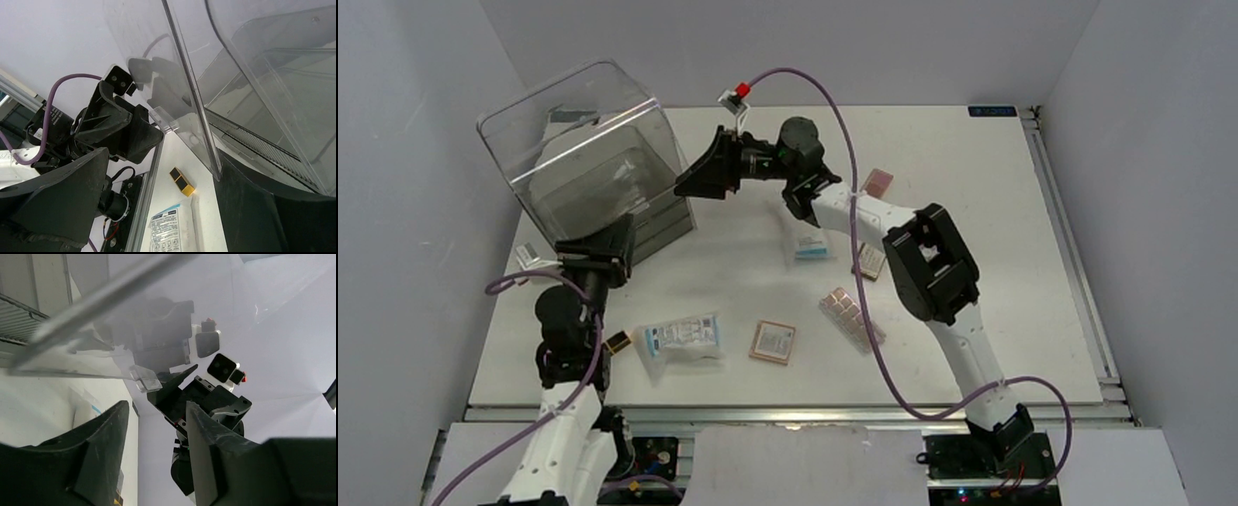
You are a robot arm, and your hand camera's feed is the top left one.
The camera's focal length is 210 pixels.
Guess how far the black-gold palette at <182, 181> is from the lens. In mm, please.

437 millimetres

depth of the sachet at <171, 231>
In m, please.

0.347 metres

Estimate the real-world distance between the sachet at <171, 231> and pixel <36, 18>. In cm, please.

58.7 centimetres

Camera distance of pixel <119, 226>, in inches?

19.9 inches

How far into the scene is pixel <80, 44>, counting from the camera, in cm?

54.5 centimetres

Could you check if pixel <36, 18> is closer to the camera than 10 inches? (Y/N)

N

